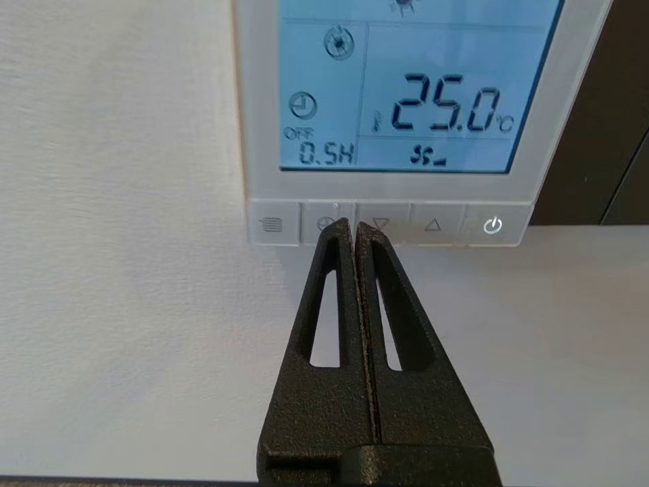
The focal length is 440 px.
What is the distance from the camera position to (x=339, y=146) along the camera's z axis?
0.111 meters

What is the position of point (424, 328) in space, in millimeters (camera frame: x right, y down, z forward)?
(21, 18, 91)

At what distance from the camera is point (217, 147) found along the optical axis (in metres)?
0.128

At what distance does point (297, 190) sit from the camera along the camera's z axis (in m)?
0.117

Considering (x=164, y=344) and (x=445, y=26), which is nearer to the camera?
(x=445, y=26)

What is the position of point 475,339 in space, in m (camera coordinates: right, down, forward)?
(0.062, 0.040, 0.181)

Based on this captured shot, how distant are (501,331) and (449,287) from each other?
1.41 inches

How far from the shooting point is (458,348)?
18.3cm

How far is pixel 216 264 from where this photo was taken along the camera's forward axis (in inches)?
5.98

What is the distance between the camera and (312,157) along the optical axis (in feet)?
0.368

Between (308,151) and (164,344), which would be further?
(164,344)

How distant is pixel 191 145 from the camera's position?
12.7 cm

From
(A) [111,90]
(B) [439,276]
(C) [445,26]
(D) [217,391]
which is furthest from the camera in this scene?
(D) [217,391]

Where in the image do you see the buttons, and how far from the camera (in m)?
(433, 225), 0.125 m

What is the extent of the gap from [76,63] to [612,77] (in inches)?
5.39

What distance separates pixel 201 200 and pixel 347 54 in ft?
0.215

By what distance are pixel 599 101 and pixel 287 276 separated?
0.107 metres

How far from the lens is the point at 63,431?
0.654 ft
